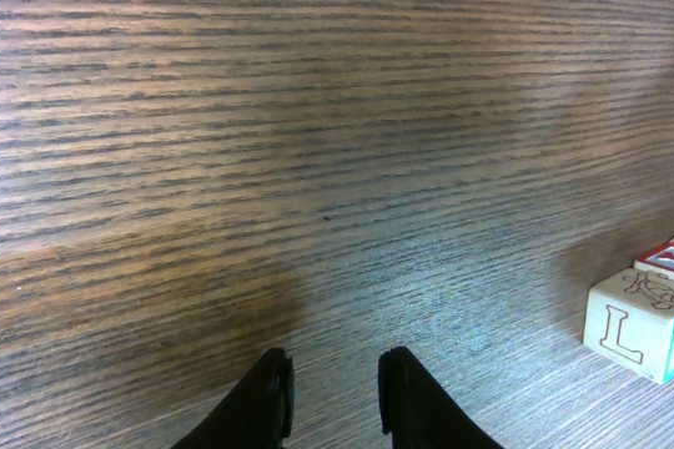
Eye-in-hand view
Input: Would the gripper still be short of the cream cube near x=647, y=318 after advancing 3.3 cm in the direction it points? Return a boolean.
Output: true
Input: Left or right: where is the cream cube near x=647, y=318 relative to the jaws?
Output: right
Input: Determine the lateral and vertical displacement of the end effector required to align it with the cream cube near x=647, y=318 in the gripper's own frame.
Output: right: 11.4 cm and down: 2.5 cm
